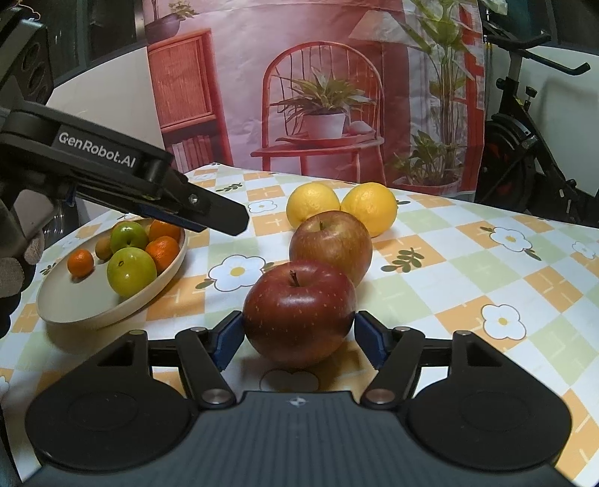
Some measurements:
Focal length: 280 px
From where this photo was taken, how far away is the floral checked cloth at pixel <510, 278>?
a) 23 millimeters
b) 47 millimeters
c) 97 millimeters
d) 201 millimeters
d
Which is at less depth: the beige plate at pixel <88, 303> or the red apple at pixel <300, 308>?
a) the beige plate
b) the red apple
b
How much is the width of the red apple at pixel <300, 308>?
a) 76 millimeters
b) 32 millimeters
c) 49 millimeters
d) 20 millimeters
c
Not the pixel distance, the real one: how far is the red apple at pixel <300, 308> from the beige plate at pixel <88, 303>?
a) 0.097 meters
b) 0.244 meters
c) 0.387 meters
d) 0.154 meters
b
